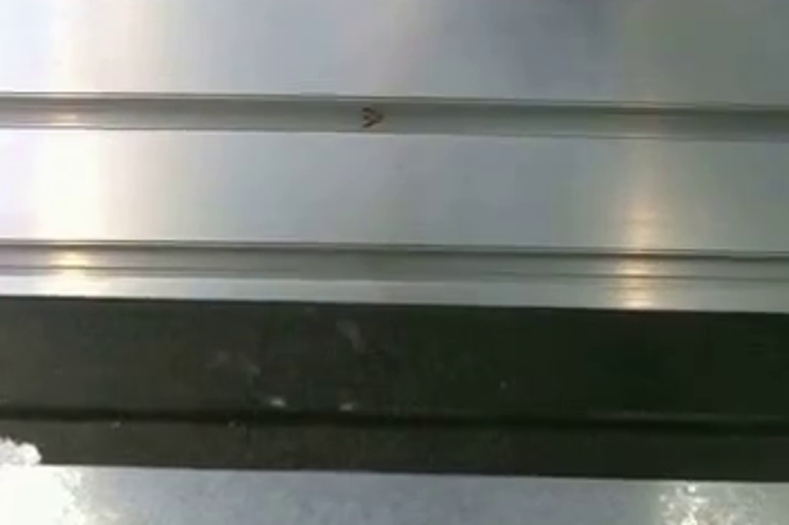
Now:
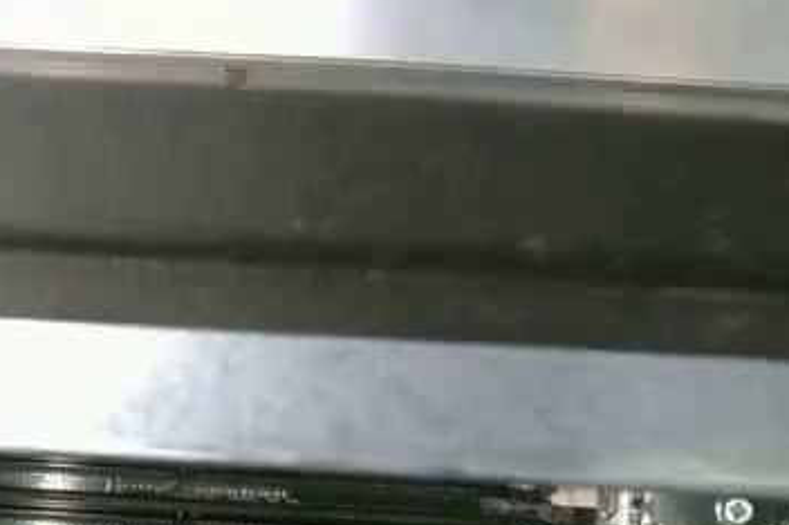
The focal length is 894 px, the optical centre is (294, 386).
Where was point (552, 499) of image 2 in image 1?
hidden
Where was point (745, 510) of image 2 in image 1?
out of view
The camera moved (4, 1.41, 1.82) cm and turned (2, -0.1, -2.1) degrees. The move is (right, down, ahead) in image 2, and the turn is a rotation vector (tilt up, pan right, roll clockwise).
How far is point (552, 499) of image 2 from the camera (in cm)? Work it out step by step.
Same point in image 1: hidden, so can't triangulate
Depth: about 17.5 cm
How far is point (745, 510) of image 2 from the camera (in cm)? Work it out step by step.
Same point in image 1: out of view, so can't triangulate
Depth: about 18.9 cm
